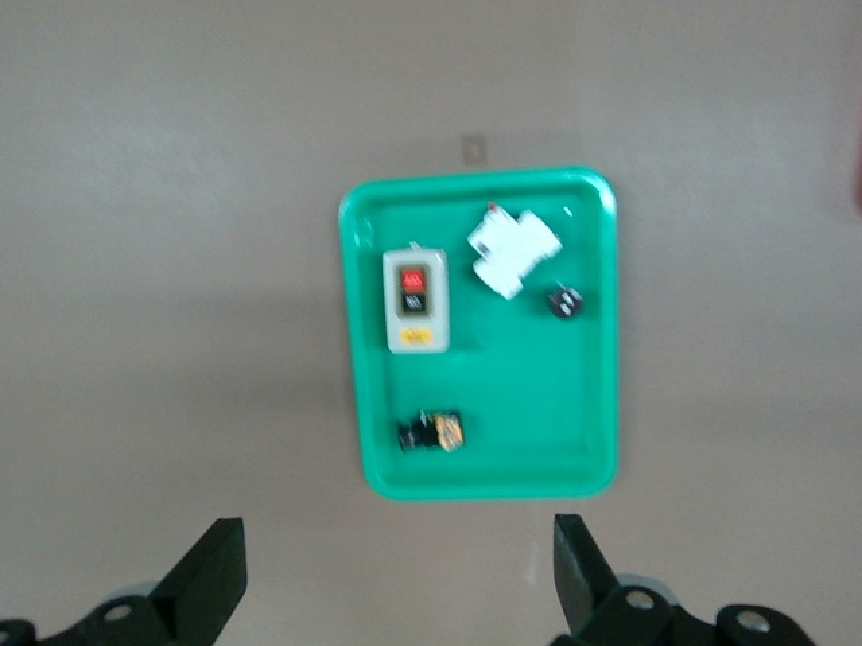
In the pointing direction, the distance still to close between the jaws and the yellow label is 34 cm.
